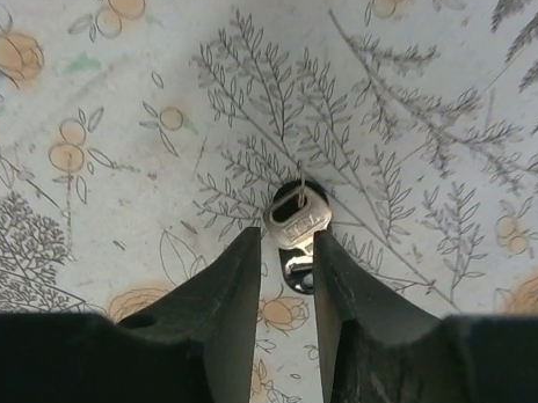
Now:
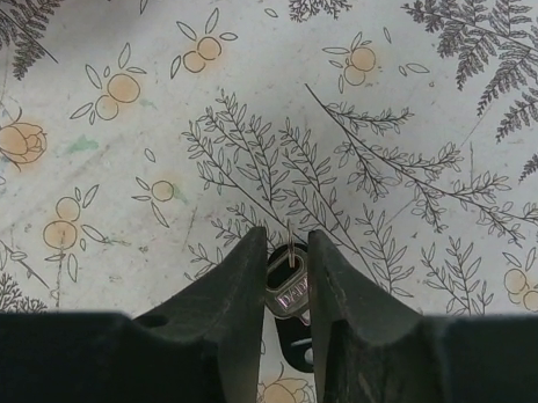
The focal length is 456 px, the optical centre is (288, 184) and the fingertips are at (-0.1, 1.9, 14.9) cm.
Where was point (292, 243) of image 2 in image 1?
[301, 181]
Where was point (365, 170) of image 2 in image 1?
[381, 111]
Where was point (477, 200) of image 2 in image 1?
[486, 150]
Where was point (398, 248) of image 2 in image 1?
[402, 190]
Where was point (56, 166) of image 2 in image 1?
[56, 85]
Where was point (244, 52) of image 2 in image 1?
out of view
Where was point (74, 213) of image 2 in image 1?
[80, 136]
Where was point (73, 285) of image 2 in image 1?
[83, 206]
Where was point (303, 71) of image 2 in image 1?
out of view
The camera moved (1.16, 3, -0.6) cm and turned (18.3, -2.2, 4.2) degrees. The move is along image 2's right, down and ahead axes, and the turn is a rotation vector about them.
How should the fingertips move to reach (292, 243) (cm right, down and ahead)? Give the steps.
Same point in image 1: (301, 181)
Lens distortion: small
With the camera's turn undone = (301, 181) rotated by (-18.3, 2.2, -4.2) degrees = (325, 330)
Parallax in y = 330 - 243 = 87 px
Pixels from centre = 330 - 184 = 146 px
Depth = (focal length * move down - pixels from centre * move ahead) / parallax = (456 * 3 - 146 * (-0.6)) / 87 = (1368 - (-87.6)) / 87 = 1455.6 / 87 = 16.7 cm
Right of the camera = (x - centre x) * depth / focal length = (292 - 288) * 16.7 / 456 = 0.1 cm
Down from the camera = (y - centre y) * depth / focal length = (243 - 184) * 16.7 / 456 = 2.2 cm
Offset = (right, down, depth) - fingertips = (0.1, 2.2, 16.7) - (-0.1, 1.9, 14.9) = (0.2, 0.3, 1.8) cm
Between the fingers? maybe
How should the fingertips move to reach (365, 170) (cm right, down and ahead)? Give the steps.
Same point in image 1: (381, 111)
Lens distortion: small
With the camera's turn undone = (381, 111) rotated by (-18.3, 2.2, -4.2) degrees = (399, 250)
Parallax in y = 250 - 170 = 80 px
Pixels from centre = 250 - 184 = 66 px
Depth = (focal length * move down - pixels from centre * move ahead) / parallax = (456 * 3 - 66 * (-0.6)) / 80 = (1368 - (-39.6)) / 80 = 1407.6 / 80 = 17.6 cm
Right of the camera = (x - centre x) * depth / focal length = (365 - 288) * 17.6 / 456 = 3.0 cm
Down from the camera = (y - centre y) * depth / focal length = (170 - 184) * 17.6 / 456 = -0.5 cm
Offset = (right, down, depth) - fingertips = (3.0, -0.5, 17.6) - (-0.1, 1.9, 14.9) = (3.1, -2.4, 2.7) cm
Between the fingers? no
